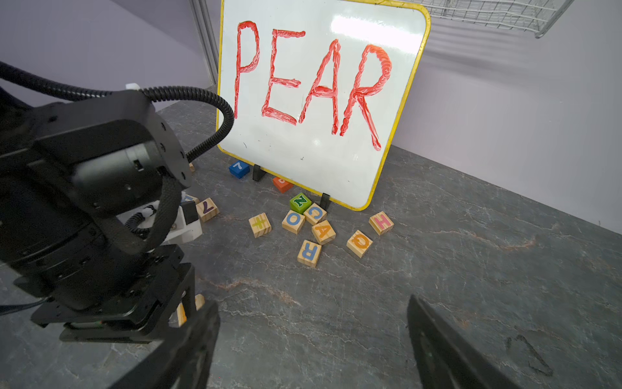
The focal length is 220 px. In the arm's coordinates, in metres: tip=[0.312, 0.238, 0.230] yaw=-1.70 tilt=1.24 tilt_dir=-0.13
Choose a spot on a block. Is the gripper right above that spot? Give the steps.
Block: pixel (323, 231)
Spot straight below the gripper: (309, 380)
Offset right in the picture ≈ 0.020 m
Offset up in the picture ≈ 0.179 m
Picture right, in the arm's axes = (cos(yaw), sin(yaw)) = (cos(-1.70), sin(-1.70)) = (-0.129, -0.992)
Picture up, in the arm's axes = (-sin(yaw), cos(yaw)) = (0.992, -0.129)
Move = offset right × picture right + offset up × picture up = 0.020 × (-0.129, -0.992) + 0.179 × (0.992, -0.129) = (0.175, -0.043) m
New position = tip + move = (0.312, 0.238) + (0.175, -0.043) = (0.487, 0.195) m
Distance to move = √(0.175² + (-0.043)²) = 0.180 m
Lined up (within 0.02 m)? 0.180 ≥ 0.02, so no
